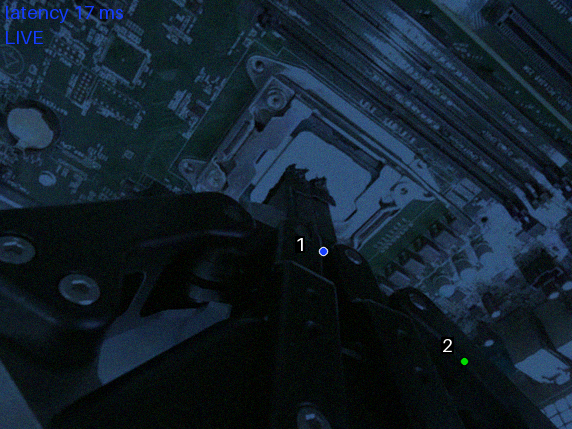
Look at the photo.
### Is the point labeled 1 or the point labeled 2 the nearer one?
The point labeled 2

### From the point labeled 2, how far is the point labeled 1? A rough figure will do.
0.05 m

